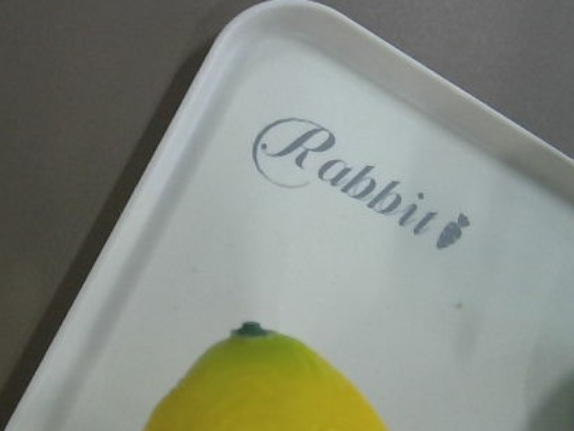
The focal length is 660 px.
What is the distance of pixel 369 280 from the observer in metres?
0.24

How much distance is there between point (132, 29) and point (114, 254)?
78 mm

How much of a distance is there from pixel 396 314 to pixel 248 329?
5.7 cm

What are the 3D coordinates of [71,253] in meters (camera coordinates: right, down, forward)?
(-0.069, 0.012, 0.205)

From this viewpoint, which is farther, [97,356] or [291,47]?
[291,47]

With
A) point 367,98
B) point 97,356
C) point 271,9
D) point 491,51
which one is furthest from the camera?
point 491,51

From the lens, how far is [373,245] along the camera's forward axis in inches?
9.66

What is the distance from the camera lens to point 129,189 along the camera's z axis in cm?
21.4

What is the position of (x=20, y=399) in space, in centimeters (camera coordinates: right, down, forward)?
(-8.1, 5.6, 19.5)

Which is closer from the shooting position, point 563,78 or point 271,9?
point 271,9

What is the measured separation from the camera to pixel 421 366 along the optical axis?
24.7 centimetres

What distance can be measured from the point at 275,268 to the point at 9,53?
0.11 metres

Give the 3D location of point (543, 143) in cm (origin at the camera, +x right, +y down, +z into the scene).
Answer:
(9.9, -2.8, 26.7)

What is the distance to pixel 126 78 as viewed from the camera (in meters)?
0.22

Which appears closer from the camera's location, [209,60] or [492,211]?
[209,60]

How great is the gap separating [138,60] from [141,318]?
0.285 feet

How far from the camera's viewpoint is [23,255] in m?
0.20

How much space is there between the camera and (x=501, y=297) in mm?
262

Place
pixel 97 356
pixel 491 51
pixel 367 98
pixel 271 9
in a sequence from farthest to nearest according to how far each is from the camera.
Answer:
pixel 491 51, pixel 367 98, pixel 271 9, pixel 97 356

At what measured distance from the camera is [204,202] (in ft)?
0.73

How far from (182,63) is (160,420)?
12.0 cm

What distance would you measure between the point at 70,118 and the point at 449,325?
15.6 cm

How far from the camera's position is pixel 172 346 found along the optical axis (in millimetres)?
214
